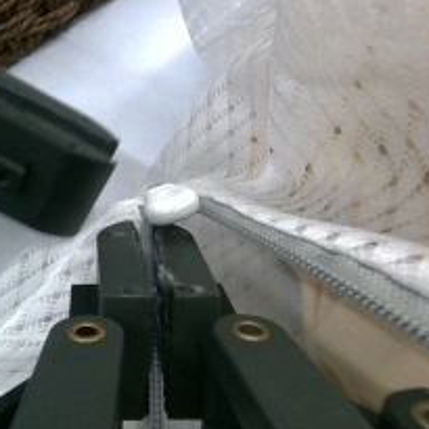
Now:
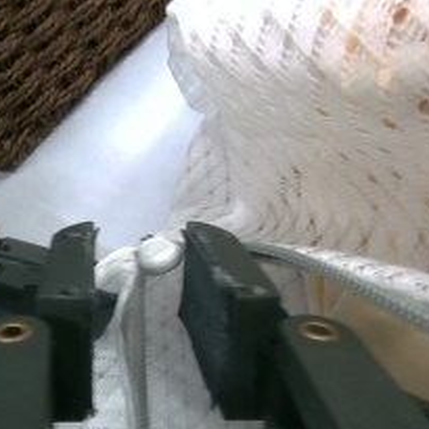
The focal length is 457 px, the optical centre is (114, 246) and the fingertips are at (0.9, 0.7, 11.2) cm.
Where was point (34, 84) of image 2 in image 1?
[9, 0]
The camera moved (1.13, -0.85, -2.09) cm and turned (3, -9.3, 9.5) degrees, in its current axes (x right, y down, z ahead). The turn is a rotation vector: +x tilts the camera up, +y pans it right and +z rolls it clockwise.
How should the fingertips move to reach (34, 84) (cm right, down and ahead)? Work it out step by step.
Match in image 1: (9, 0)
Lens distortion: small
With the camera's turn undone = (9, 0) rotated by (-3, 9.3, -9.5) degrees = (51, 50)
Parallax in y = 50 - 84 = -34 px
Pixels from centre = 50 - 246 = -196 px
Depth = (focal length * move down - pixels from centre * move ahead) / parallax = (457 * (-0.85) - (-196) * (-2.09)) / (-34) = (-388.45 - 409.64) / (-34) = -798.09 / (-34) = 23.5 cm
Right of the camera = (x - centre x) * depth / focal length = (34 - 114) * 23.5 / 457 = -4.1 cm
Down from the camera = (y - centre y) * depth / focal length = (84 - 246) * 23.5 / 457 = -8.3 cm
From the fingertips = (right, down, depth) - fingertips = (-4.1, -8.3, 23.5) - (0.9, 0.7, 11.2) = (-5.0, -9.0, 12.3) cm
Would closing now pinch that exact spot? no
